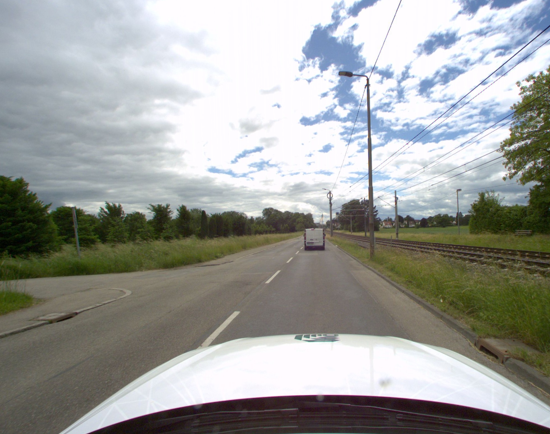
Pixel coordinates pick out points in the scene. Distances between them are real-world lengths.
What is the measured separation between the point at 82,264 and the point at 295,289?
10.2 metres

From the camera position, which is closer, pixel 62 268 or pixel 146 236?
pixel 62 268

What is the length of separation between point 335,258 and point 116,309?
448 inches

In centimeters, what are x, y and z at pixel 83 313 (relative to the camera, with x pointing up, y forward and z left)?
(-214, 656, 418)

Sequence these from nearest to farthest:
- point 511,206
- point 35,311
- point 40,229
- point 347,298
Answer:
point 347,298 < point 35,311 < point 40,229 < point 511,206

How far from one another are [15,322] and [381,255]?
9.92 m

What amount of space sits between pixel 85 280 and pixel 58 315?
5.66 m

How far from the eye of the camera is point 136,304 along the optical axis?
6818mm

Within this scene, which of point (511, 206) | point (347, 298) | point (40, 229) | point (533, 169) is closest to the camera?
point (347, 298)

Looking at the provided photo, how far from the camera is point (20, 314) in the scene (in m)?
6.69

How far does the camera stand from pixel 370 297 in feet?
20.2

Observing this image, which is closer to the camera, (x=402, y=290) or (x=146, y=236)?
(x=402, y=290)

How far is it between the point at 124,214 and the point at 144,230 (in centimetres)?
506

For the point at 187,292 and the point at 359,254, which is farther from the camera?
the point at 359,254

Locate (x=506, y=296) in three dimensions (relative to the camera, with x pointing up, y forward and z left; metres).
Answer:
(-1.12, 3.34, -3.30)

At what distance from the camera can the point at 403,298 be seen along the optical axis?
564 cm

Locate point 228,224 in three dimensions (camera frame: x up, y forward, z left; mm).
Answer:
(-1282, 45295, 7207)

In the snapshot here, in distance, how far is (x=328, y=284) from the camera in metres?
7.73

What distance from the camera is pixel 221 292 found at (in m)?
7.41

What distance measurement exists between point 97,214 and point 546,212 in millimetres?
43218

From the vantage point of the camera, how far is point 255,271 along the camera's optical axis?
11.4m

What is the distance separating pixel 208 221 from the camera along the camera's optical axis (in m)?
40.8

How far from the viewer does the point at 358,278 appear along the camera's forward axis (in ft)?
28.1
